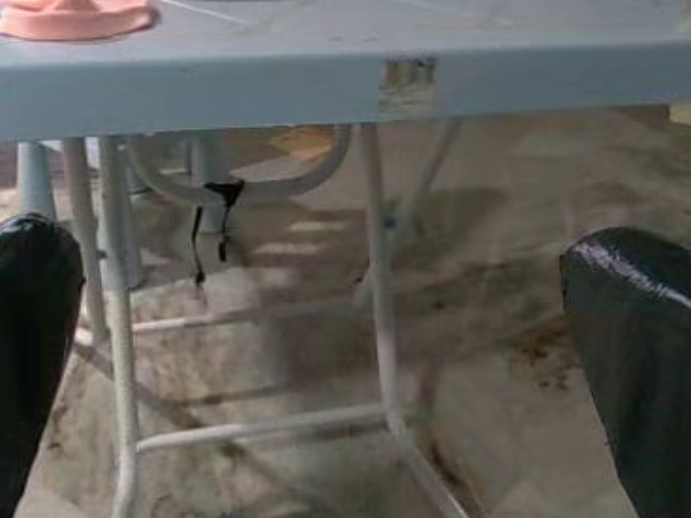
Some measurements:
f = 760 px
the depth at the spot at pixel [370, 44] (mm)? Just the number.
392
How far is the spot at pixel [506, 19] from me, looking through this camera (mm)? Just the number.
441
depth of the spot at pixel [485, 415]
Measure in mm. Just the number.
1201
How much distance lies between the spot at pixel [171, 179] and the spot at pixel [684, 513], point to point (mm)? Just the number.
854
